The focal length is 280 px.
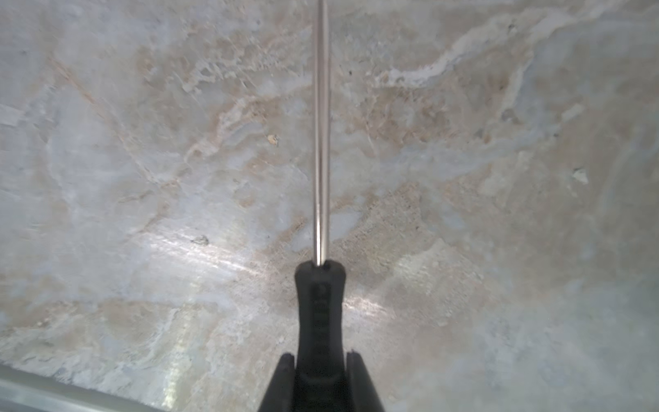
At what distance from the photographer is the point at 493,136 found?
0.432 ft

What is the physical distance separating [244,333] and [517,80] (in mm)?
178

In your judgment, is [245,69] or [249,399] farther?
[249,399]

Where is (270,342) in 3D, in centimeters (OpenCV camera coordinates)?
(-3.1, 6.7, 14.5)

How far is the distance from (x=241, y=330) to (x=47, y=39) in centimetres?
15.5

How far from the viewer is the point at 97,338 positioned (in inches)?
5.69

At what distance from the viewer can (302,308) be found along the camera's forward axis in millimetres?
79

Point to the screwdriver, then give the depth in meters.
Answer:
(321,135), 0.130 meters

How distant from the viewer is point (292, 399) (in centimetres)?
7.4

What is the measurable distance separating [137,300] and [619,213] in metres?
0.247

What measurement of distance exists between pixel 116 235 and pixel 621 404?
282mm

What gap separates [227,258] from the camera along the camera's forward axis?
13.9 cm

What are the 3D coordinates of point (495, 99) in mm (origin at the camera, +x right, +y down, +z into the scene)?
(78, -47, 130)

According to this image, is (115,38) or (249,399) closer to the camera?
(115,38)

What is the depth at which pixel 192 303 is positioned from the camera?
0.142 m

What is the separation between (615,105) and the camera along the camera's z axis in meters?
0.130

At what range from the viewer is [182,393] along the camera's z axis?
0.149m
